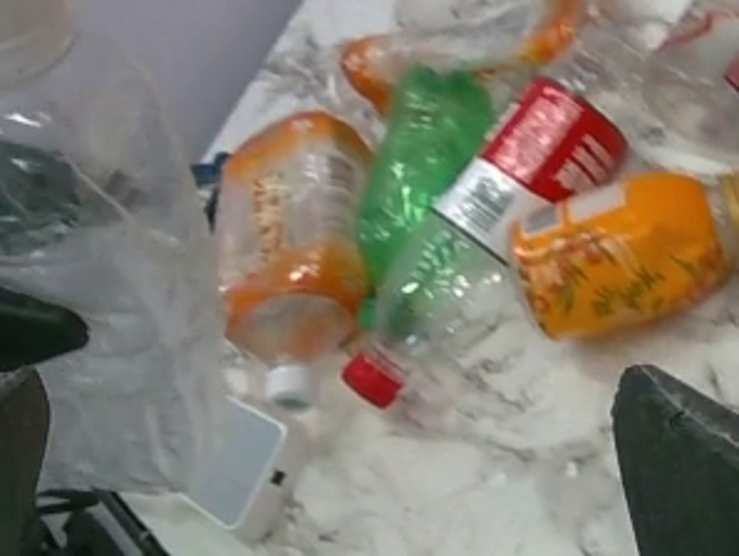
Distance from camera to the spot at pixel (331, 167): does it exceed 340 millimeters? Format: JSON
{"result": true}

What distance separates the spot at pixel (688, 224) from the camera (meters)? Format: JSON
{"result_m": 0.423}

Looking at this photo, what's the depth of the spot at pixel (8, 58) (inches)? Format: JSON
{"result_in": 7.3}

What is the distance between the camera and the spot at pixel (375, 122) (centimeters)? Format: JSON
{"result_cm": 67.8}

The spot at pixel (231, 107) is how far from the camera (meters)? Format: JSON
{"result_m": 0.891}

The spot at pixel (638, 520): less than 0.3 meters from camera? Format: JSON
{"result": true}

